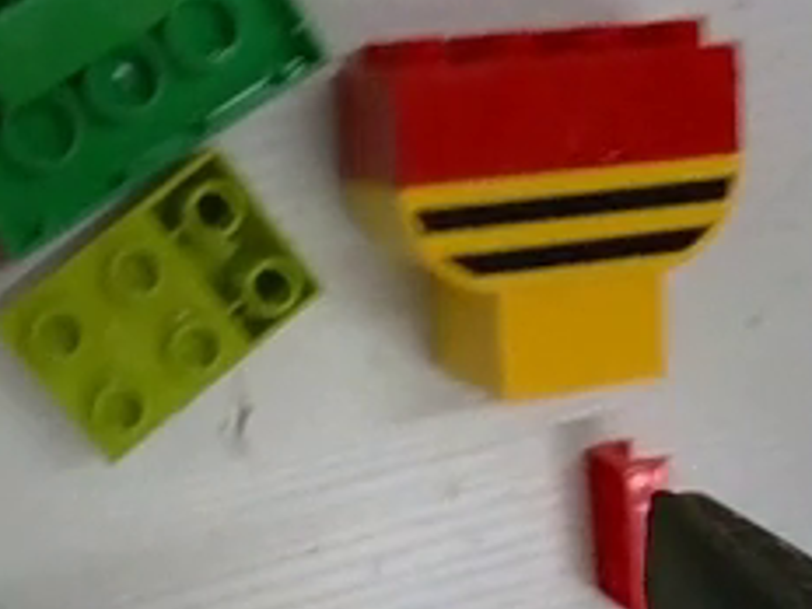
Of the two objects the lime brick @ (166, 306) and the striped block @ (544, 187), which is shorter lengthwise in real life? Return JSON.
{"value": "lime brick"}
quick one: does the lime brick @ (166, 306) move right or left to get to the striped block @ (544, 187)? Return JSON.
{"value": "right"}
relative to the lime brick @ (166, 306), is the striped block @ (544, 187) down or up in the photo
Return JSON.
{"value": "up"}
